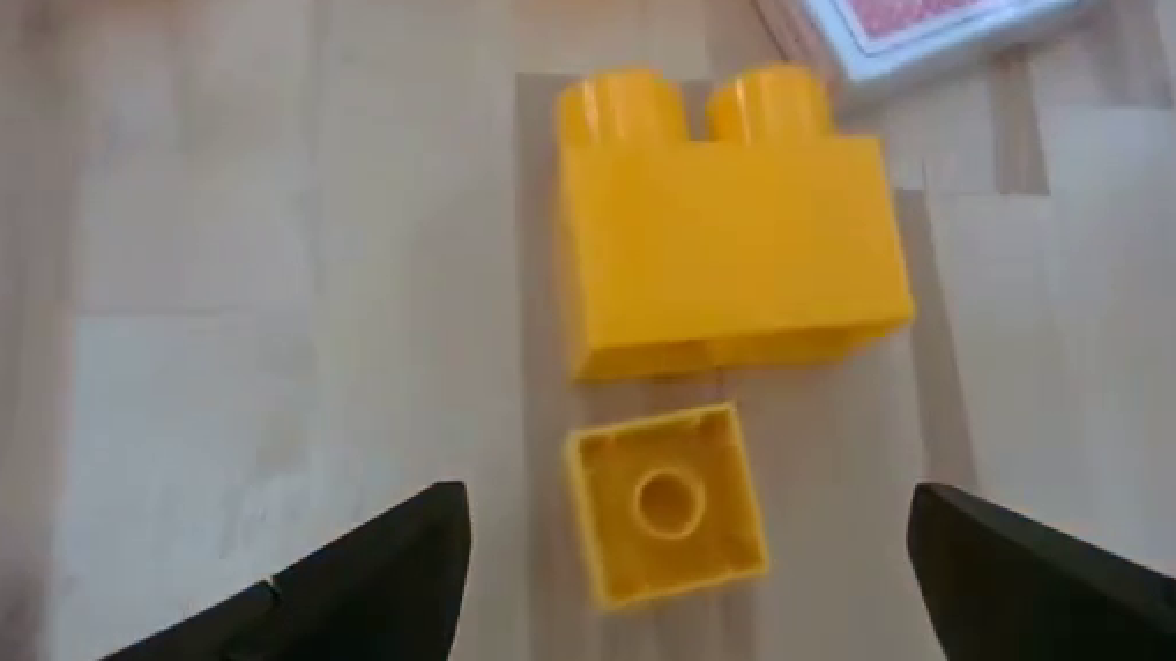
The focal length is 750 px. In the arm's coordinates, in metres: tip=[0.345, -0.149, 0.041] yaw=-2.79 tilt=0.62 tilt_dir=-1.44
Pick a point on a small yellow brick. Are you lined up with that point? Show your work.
Small yellow brick: pixel (668, 507)
Going straight down, the gripper lands at: (659, 536)
Error right in the picture ≈ 0.002 m
Error up in the picture ≈ 0.006 m
Picture right, in the arm's axes = (cos(yaw), sin(yaw)) = (cos(-2.79), sin(-2.79)) = (-0.939, -0.344)
Picture up, in the arm's axes = (-sin(yaw), cos(yaw)) = (0.344, -0.939)
Move = error right × picture right + error up × picture up = 0.002 × (-0.939, -0.344) + 0.006 × (0.344, -0.939) = (0.000, -0.006) m
Target = tip + move = (0.345, -0.149) + (0.000, -0.006) = (0.345, -0.155) m
Length of the move = √(0.000² + (-0.006)²) = 0.006 m
Lined up (within 0.02 m)? 0.006 < 0.02, so yes
